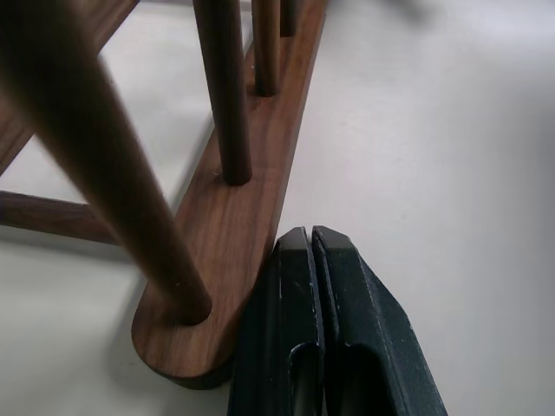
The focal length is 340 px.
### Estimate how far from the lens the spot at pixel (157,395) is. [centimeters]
8 cm, roughly.

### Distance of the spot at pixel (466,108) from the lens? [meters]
Close to 0.14 m.

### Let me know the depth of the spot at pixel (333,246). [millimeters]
Its depth is about 82 mm.

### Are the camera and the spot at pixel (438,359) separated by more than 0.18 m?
No

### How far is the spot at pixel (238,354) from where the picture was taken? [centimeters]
6 cm.

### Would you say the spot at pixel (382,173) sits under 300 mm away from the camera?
Yes

